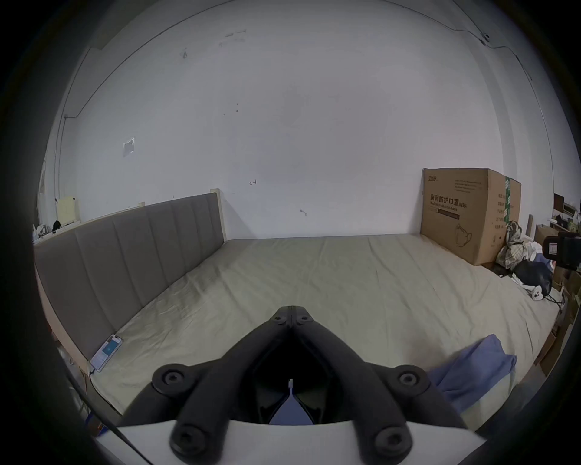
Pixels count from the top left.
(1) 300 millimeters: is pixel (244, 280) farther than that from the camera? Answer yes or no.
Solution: yes
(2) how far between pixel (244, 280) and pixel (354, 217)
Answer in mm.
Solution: 836
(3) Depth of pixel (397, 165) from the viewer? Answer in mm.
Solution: 994
